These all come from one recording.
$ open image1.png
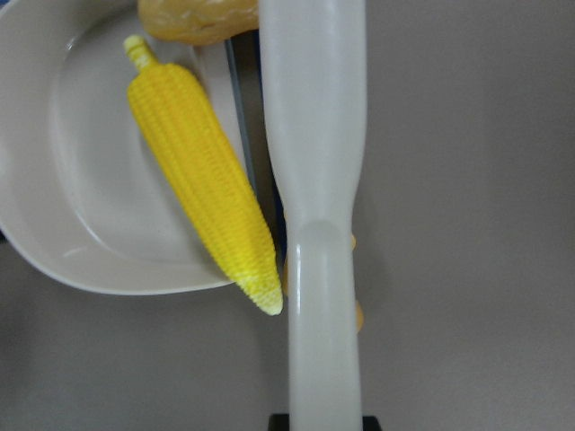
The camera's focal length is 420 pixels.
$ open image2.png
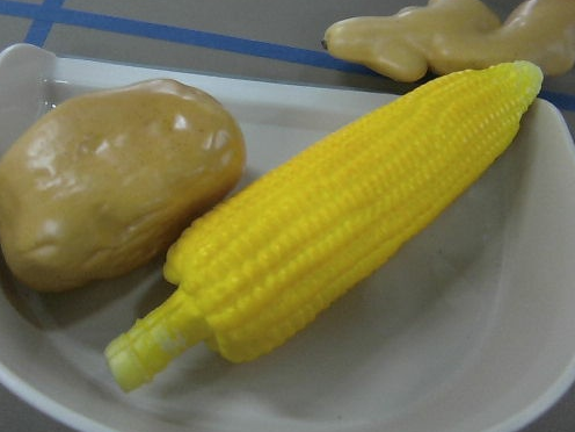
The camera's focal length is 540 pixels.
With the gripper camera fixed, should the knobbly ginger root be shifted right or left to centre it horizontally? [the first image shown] Right
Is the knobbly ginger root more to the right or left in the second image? Right
